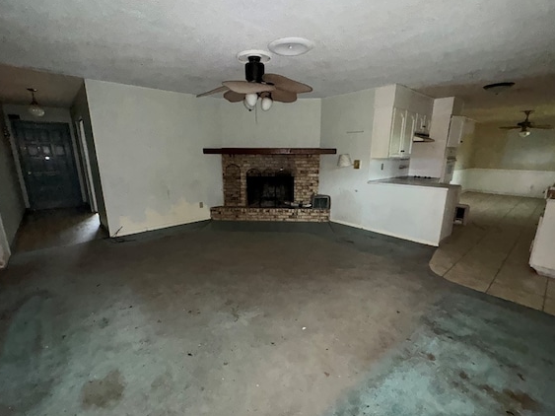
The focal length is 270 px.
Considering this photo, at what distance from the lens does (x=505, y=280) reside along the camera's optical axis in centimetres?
287

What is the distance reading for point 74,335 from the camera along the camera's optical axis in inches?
79.5

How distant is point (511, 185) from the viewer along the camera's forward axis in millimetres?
8045

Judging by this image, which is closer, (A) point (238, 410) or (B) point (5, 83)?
(A) point (238, 410)

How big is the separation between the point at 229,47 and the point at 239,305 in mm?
2425

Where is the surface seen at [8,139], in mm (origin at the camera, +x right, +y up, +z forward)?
(-5525, 1401, 5511)

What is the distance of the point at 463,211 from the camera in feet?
15.8

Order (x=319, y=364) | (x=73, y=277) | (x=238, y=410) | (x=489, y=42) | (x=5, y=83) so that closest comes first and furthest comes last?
(x=238, y=410) → (x=319, y=364) → (x=489, y=42) → (x=73, y=277) → (x=5, y=83)

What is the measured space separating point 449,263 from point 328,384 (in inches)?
98.8

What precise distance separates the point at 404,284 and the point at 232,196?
147 inches

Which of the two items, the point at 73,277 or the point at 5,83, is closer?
the point at 73,277

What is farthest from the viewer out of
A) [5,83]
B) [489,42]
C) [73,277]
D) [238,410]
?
[5,83]

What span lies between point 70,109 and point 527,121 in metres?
10.9

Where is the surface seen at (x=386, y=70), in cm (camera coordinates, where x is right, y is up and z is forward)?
(135, 169, 334)

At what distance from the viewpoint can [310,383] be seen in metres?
1.61

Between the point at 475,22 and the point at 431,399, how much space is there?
8.66 ft

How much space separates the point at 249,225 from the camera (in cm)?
504

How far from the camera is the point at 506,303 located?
96.2 inches

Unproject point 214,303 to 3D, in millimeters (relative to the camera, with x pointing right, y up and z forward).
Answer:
(-587, -887, 2455)

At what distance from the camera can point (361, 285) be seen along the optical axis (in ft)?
9.06

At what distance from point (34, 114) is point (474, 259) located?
8.22 m

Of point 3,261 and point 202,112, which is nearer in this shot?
point 3,261

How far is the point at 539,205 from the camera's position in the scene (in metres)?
6.54
